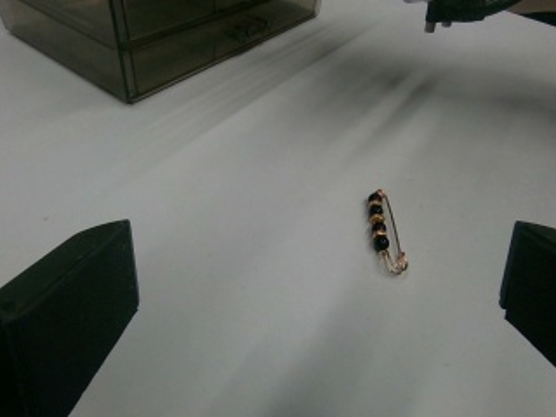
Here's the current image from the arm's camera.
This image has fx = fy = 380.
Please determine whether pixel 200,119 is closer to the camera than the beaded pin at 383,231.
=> No.
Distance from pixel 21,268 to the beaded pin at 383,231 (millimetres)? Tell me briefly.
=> Roughly 166 mm in a straight line.
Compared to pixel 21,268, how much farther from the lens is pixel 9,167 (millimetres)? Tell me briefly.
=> Estimated 37 mm.
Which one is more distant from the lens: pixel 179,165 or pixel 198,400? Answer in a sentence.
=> The more distant is pixel 179,165.
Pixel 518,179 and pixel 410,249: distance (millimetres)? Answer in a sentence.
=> My estimate is 112 mm.
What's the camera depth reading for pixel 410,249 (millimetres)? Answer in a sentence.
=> That's 196 mm.
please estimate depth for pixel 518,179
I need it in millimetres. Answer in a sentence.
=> I'd estimate 248 mm.
